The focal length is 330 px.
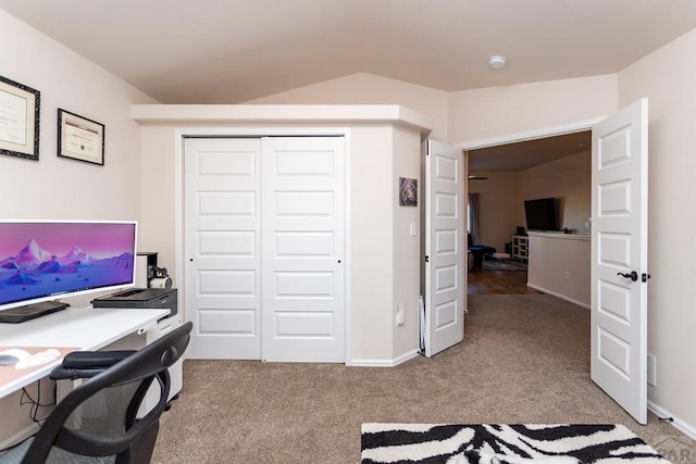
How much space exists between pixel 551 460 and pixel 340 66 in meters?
3.39

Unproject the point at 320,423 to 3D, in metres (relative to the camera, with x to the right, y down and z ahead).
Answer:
(-0.17, 1.18, 2.03)

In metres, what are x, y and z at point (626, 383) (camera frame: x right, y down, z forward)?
(1.80, 0.97, 2.11)

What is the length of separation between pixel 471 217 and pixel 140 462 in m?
9.36

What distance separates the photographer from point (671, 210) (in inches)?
80.8

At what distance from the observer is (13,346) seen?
1.34 m

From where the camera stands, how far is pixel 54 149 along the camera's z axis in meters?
2.05

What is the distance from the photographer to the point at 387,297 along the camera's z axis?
2.86 meters

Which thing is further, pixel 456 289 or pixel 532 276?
pixel 532 276

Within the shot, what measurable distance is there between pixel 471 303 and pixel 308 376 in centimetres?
318

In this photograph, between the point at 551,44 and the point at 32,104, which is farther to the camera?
the point at 551,44

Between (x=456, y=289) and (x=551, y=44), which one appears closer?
(x=551, y=44)

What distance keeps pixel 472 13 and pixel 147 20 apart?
2.10 meters

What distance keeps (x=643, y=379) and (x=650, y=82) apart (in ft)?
6.37

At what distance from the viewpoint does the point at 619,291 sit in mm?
2191

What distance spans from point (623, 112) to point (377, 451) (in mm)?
2580

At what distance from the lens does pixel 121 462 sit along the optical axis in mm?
937

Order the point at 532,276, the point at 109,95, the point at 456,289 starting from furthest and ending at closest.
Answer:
the point at 532,276 > the point at 456,289 > the point at 109,95

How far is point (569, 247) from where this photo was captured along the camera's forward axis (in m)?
5.17

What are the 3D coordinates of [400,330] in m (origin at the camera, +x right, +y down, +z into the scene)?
(0.47, 0.89, 2.95)

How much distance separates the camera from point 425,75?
3.24 meters

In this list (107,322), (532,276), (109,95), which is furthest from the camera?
(532,276)

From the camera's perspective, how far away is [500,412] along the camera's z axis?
2.14 meters
